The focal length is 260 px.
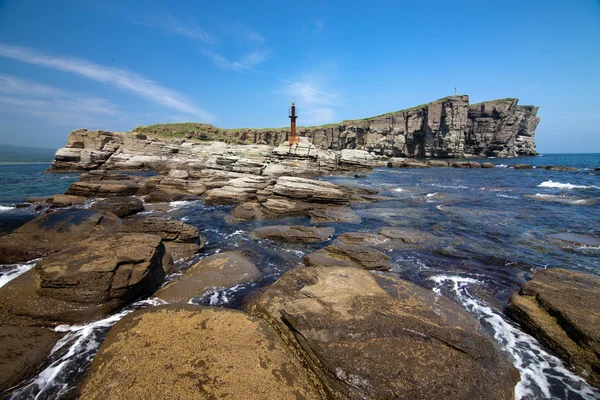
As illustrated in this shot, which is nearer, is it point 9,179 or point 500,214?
point 500,214

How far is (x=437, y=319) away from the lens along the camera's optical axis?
5.14 meters

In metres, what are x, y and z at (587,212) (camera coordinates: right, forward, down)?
(19.20, 17.08, 0.83)

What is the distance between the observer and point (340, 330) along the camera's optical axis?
180 inches

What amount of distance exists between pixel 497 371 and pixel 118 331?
669 cm

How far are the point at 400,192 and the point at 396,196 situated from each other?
9.28ft

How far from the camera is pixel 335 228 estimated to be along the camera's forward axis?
14000mm

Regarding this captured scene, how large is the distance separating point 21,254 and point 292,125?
4901 centimetres

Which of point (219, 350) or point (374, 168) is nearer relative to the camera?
point (219, 350)

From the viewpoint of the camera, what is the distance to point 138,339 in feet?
14.8

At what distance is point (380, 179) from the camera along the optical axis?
3847 centimetres

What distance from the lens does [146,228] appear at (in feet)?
34.2

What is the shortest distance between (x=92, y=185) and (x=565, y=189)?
45706 mm

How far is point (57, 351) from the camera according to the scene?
16.6ft

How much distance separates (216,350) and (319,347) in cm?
172

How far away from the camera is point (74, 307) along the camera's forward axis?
6012 millimetres

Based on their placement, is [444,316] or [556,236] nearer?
[444,316]

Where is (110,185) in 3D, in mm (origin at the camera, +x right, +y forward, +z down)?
(-16176, 21828, -1238)

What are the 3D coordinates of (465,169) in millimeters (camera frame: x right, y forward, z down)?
(35575, 54969, -6556)

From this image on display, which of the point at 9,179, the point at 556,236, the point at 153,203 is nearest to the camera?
the point at 556,236

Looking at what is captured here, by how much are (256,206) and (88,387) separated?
13974mm

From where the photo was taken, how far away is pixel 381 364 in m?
4.02

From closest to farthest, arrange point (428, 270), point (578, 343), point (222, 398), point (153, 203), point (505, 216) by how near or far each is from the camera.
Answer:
1. point (222, 398)
2. point (578, 343)
3. point (428, 270)
4. point (505, 216)
5. point (153, 203)
